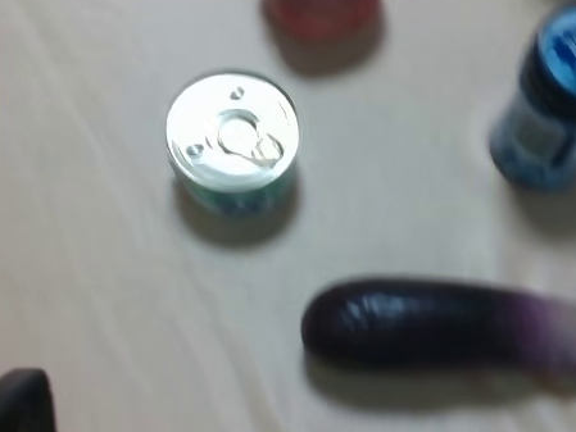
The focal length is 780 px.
[request] Can you see whether the point at (367, 51) or the point at (12, 296) is farther from the camera?
[reply] Looks like the point at (367, 51).
[request] Find the depth of the point at (335, 395). Give it in mm.
[reply] The depth is 356 mm.
[request] depth from camera for the point at (264, 37)
Give it in mm.
[reply] Approximately 439 mm.
